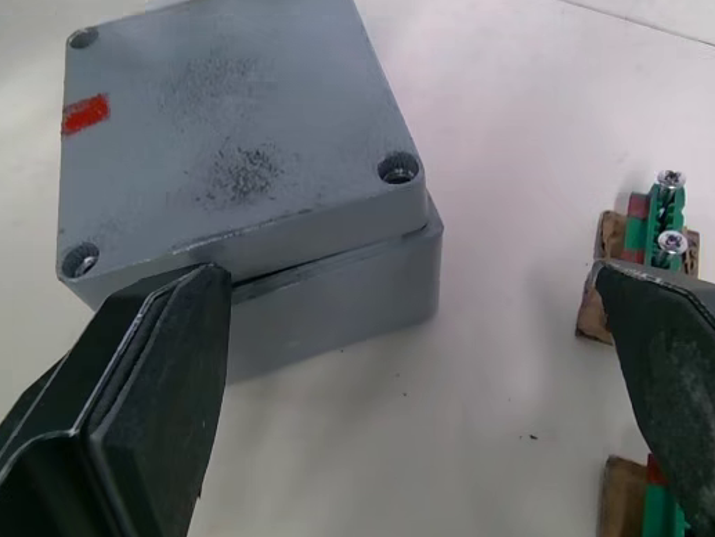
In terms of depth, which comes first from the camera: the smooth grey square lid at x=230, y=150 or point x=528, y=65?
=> The smooth grey square lid at x=230, y=150.
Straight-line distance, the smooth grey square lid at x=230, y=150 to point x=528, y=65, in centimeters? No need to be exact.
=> 13 centimeters.
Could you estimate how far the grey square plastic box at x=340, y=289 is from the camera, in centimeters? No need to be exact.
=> 12 centimeters.
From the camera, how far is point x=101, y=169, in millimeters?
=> 108 millimeters.
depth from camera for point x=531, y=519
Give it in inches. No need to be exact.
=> 5 inches.
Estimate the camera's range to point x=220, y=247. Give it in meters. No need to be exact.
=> 0.10 meters.
